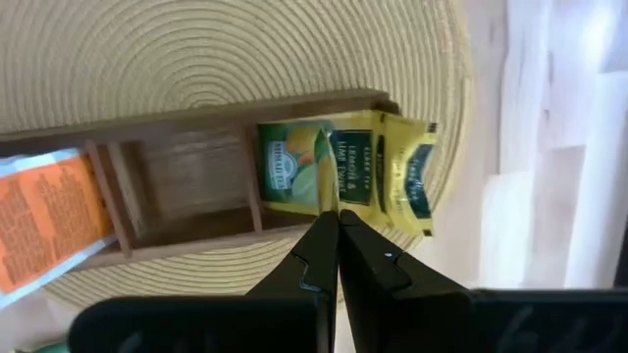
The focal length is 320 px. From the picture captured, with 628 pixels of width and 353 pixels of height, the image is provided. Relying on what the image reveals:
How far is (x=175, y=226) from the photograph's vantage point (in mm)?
227

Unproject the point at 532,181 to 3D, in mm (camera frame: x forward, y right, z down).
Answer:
(268, 185, 6)

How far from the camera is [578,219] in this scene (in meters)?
0.286

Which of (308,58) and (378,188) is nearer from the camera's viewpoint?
(378,188)

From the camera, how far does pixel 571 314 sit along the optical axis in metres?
0.036

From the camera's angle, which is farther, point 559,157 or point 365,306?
point 559,157

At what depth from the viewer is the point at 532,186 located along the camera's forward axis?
0.885 ft

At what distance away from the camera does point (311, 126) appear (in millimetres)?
188

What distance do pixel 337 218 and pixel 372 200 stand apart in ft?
0.305

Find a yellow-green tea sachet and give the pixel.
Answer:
(338, 176)

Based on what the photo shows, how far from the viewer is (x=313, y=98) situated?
0.730 feet

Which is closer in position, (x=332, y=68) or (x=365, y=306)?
(x=365, y=306)

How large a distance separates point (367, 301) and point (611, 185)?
1.063ft

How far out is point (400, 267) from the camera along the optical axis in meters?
0.068

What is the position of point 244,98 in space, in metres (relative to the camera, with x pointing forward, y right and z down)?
(0.224, -0.047, -0.053)

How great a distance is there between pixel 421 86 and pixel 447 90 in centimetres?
2.1

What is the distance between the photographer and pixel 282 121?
18.9 cm

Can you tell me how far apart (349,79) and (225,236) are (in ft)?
0.453
